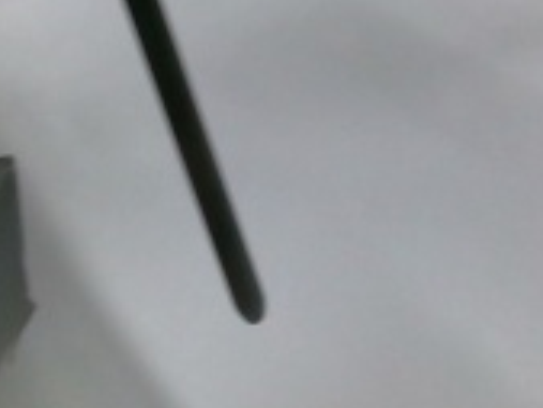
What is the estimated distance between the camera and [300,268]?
22.3 cm

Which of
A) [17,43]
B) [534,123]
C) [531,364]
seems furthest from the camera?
[17,43]

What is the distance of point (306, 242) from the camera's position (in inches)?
9.03

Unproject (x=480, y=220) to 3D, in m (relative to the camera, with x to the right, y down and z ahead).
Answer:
(0.065, 0.005, 0.221)

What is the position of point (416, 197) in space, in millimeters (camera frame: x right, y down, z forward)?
(48, -3, 233)

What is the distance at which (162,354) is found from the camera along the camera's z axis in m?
0.21

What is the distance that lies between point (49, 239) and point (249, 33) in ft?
0.44

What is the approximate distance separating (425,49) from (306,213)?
0.10 meters

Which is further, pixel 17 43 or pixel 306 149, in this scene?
pixel 17 43

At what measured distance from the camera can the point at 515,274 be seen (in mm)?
205

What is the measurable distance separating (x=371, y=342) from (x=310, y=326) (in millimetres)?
19

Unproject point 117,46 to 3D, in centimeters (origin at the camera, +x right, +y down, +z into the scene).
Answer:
(-7.6, -7.8, 33.7)

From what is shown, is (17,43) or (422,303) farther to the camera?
(17,43)

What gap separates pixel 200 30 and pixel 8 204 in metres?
0.26

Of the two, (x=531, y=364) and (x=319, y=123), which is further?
(x=319, y=123)

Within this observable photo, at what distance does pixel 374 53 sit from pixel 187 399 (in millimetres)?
163

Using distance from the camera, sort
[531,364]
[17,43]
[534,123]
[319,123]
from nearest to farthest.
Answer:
[531,364] → [534,123] → [319,123] → [17,43]

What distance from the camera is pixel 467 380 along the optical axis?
18.7cm

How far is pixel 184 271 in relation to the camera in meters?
0.23

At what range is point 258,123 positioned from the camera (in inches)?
10.83

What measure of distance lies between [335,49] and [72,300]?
0.495 ft

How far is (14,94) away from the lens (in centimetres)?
32.8

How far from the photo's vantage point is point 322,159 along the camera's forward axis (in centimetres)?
25.4
